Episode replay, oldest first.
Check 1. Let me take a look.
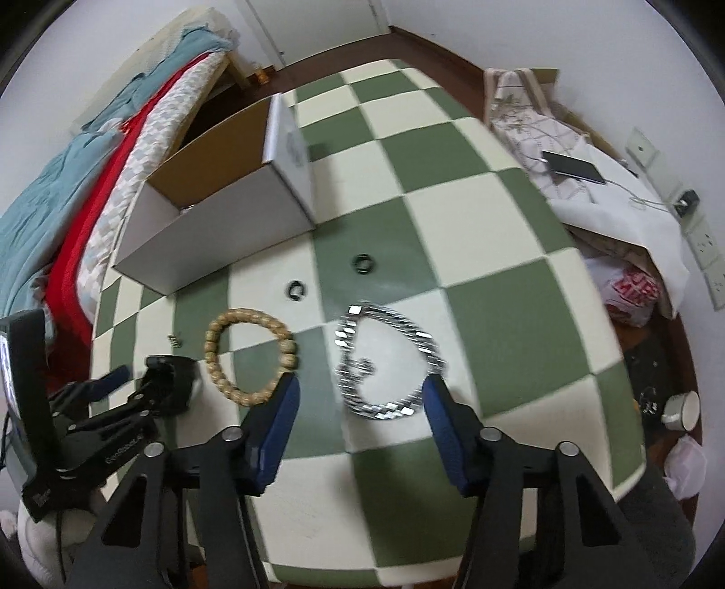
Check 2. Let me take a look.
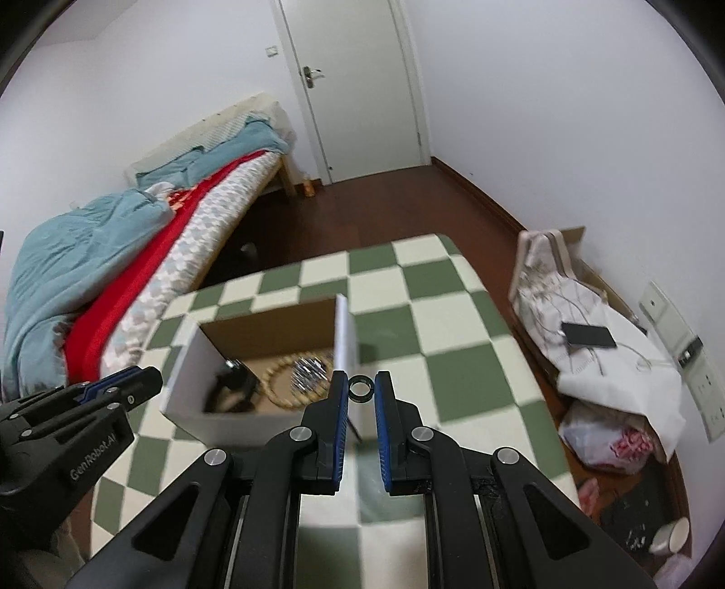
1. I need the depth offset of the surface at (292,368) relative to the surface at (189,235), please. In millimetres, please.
Estimated -408 mm.
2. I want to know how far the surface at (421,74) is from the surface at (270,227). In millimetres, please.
Roughly 1596 mm.
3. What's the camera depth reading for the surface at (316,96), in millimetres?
It's 1609 mm away.
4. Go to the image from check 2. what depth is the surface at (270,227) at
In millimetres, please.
1720 mm, roughly.
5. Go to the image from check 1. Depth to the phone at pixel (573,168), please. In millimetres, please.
The phone at pixel (573,168) sits about 398 mm away.
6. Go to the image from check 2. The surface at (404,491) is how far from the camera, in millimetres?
Maybe 63 mm.
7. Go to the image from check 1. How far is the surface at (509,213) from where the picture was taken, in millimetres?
It's 163 mm away.
